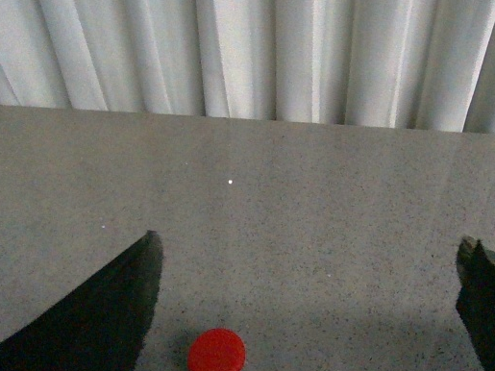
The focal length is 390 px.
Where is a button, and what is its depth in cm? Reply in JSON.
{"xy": [216, 356], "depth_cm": 25.0}
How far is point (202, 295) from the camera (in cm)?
38.7
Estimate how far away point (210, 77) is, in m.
0.668
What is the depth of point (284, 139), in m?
0.672
